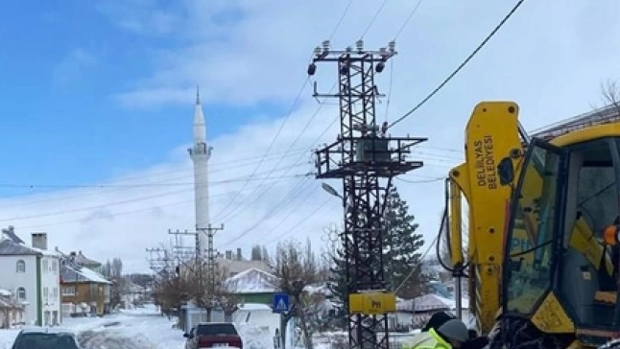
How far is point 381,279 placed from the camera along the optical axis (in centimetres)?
3615

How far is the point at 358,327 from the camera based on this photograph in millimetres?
34112

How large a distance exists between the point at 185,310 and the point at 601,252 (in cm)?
6209

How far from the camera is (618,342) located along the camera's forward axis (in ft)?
21.2

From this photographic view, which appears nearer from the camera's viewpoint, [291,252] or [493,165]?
[493,165]

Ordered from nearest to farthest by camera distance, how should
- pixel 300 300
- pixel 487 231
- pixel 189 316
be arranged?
pixel 487 231, pixel 300 300, pixel 189 316

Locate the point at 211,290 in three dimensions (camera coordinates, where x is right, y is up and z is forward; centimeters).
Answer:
(-696, -821, 6466)

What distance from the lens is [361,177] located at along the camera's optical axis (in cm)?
3499

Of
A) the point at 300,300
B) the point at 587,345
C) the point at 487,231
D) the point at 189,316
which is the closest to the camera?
the point at 587,345

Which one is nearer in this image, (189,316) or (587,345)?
(587,345)

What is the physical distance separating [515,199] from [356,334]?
29.2 metres

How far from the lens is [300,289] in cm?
4660

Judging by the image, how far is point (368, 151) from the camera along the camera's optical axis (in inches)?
1320

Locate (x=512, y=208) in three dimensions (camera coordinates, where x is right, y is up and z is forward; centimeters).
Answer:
(178, -31, 851)

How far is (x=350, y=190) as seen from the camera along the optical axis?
35.2m

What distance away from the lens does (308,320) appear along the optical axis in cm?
5569

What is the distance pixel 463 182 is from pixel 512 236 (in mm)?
1411

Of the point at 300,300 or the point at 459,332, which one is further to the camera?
the point at 300,300

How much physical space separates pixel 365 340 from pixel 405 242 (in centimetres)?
3994

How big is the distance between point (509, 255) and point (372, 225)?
88.0 ft

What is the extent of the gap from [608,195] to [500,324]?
171 cm

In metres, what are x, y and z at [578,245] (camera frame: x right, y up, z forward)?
(2.15, -0.59, 7.77)

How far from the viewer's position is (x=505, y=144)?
977cm
